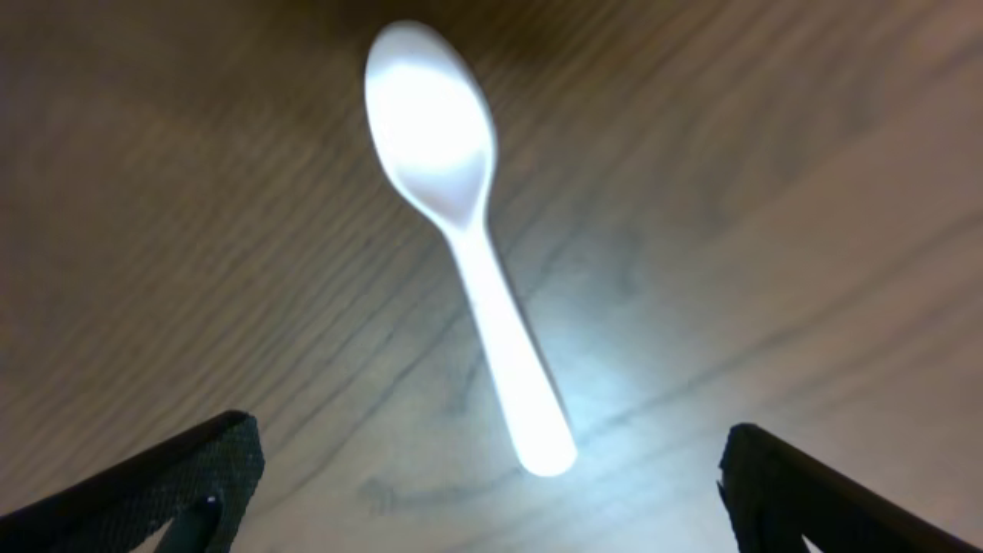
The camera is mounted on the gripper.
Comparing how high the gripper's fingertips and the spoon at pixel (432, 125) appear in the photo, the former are lower.
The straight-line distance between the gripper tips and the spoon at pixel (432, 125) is 91 millimetres.
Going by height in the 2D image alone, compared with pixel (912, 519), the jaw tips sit higher.
